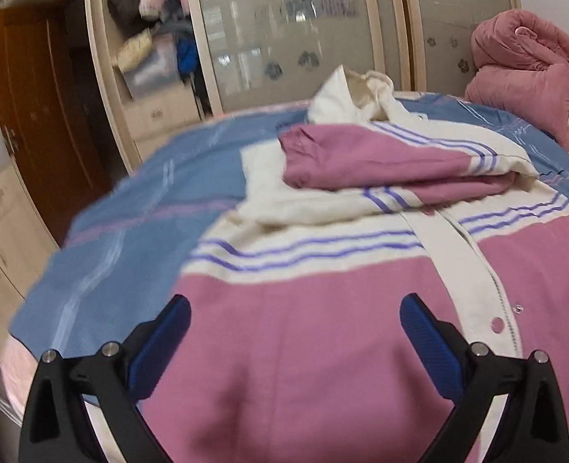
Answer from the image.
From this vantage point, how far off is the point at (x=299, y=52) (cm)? Roughly 90.8cm
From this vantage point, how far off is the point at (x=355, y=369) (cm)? Roughly 14.4cm
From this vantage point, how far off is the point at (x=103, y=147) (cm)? Roughly 184.3cm
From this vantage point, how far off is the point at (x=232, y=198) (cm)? Roughly 37.2cm
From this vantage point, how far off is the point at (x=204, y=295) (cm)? Roughly 19.7cm
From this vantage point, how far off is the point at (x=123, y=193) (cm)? Roughly 49.0cm
